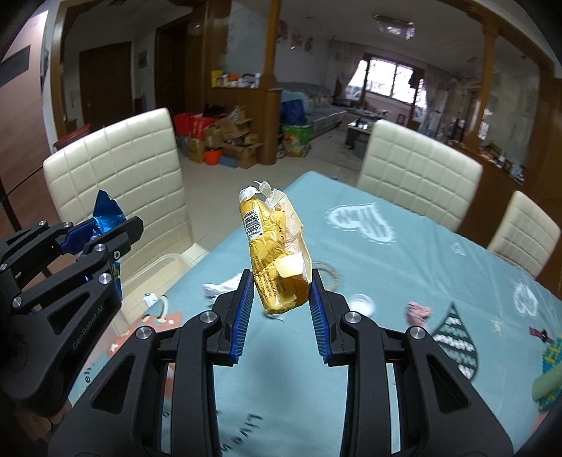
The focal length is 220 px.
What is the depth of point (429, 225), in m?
0.485
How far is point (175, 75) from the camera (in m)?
2.532
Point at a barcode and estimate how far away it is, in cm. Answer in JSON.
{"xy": [252, 224], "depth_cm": 13.5}
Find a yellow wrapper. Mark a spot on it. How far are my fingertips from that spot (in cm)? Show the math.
Where the fingertips would meet: at (282, 285), depth ~ 12.9 cm
Yellow wrapper: at (281, 265), depth ~ 11.6 cm
Forward = object depth - fingertip depth = 11.6 - 12.9 = -1.3 cm
Right of the fingertips ~ 0.0 cm
Down from the fingertips ~ -1.5 cm
Total distance = sqrt(forward**2 + right**2 + down**2) = sqrt((-1.3)**2 + 0.0**2 + (-1.5)**2) = 2.0 cm
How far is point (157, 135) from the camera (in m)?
0.488
